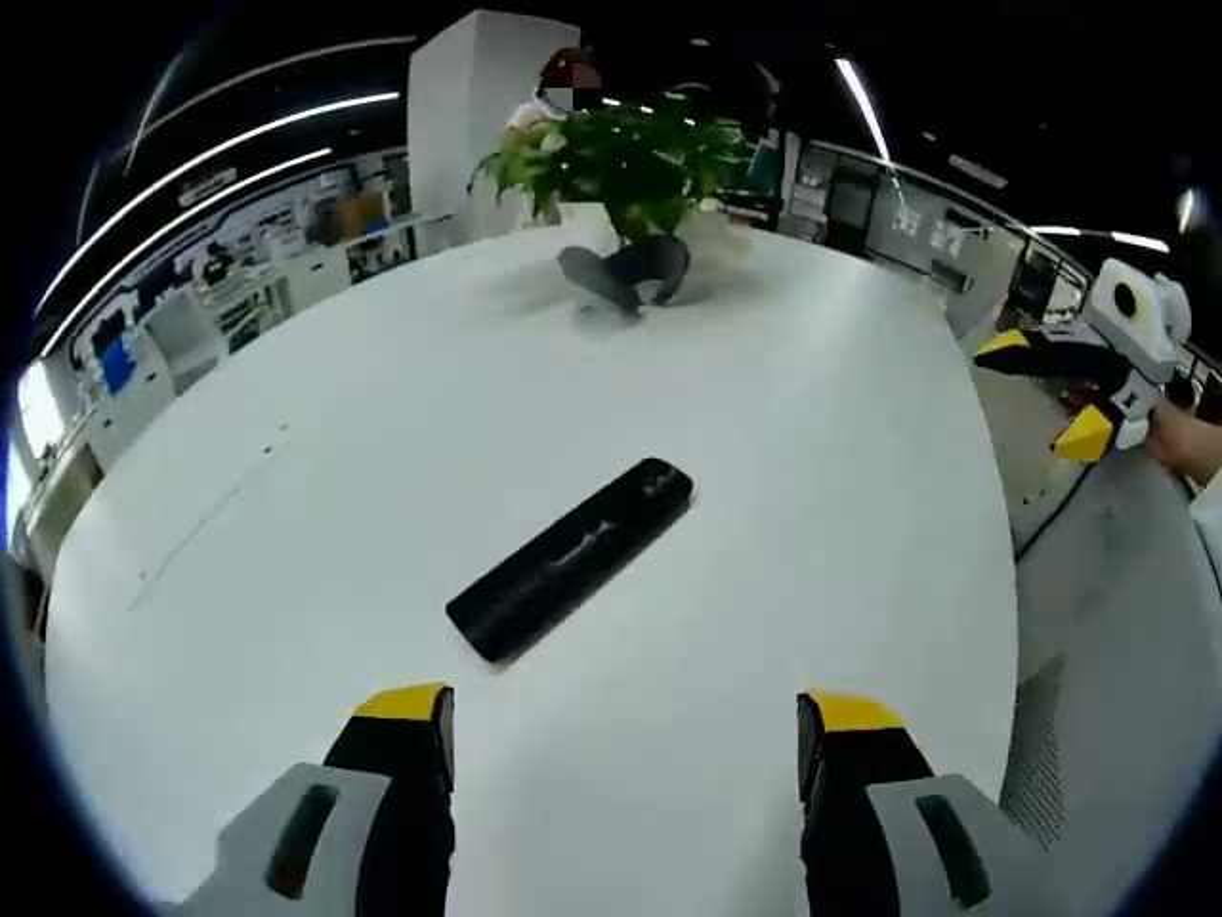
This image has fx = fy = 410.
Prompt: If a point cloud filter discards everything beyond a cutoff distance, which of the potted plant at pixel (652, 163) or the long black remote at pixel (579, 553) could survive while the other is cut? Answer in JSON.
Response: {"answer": "the long black remote"}

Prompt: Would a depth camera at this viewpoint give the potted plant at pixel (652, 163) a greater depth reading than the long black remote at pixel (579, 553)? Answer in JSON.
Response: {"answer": "yes"}

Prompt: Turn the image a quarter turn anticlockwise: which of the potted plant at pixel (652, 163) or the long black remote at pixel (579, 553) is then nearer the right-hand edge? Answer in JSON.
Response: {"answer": "the long black remote"}

